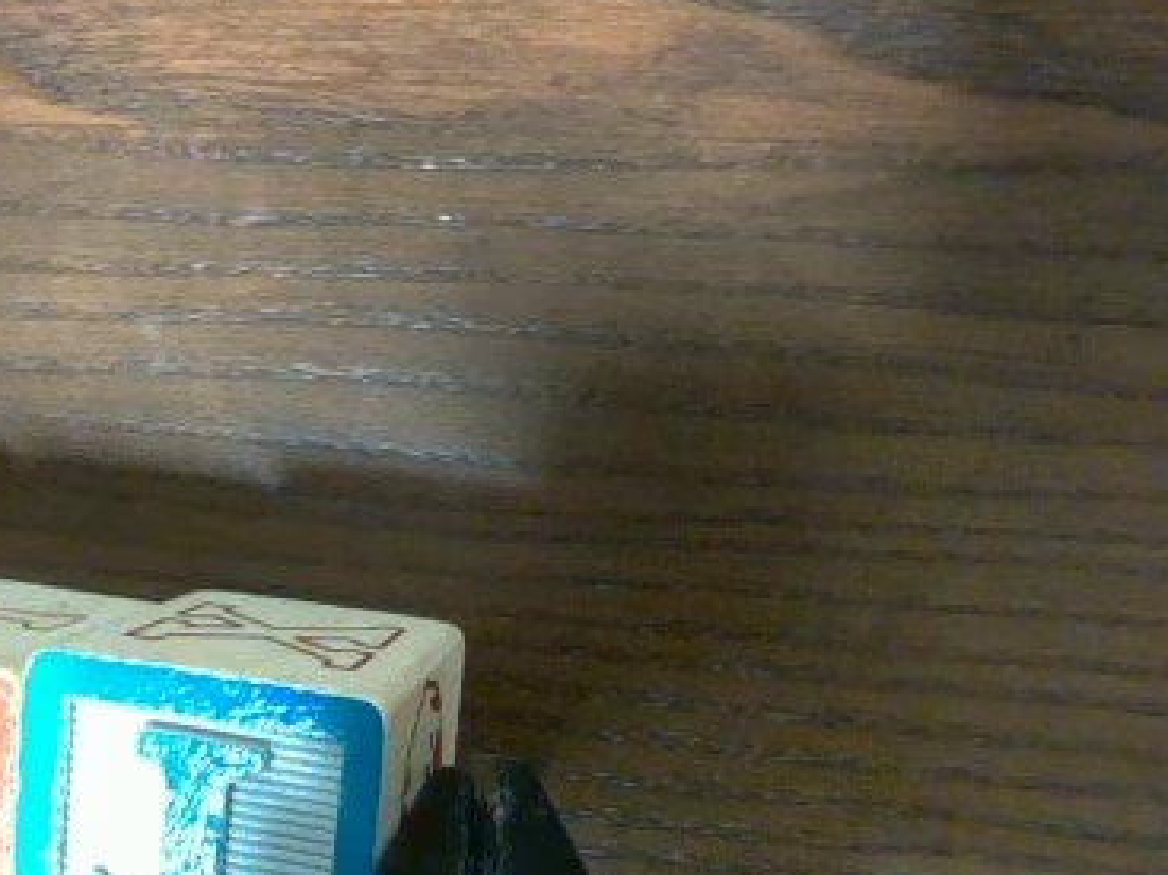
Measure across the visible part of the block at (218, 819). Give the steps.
Actual span: about 2.9 cm
Edge pixels: (20, 797), (387, 838)
Span in the image = sqrt((387 - 20)^2 + (838 - 797)^2) = 369 px
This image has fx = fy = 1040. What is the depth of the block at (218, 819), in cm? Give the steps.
Distance from the camera = focal length * actual span / span in the image = 1040 * 2.9 / 369 = 8.2 cm
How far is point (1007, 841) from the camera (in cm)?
9.4
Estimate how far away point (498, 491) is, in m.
0.103
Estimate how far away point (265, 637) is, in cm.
8.9
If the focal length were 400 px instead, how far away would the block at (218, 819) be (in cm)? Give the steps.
Distance from the camera = focal length * actual span / span in the image = 400 * 2.9 / 369 = 3.1 cm
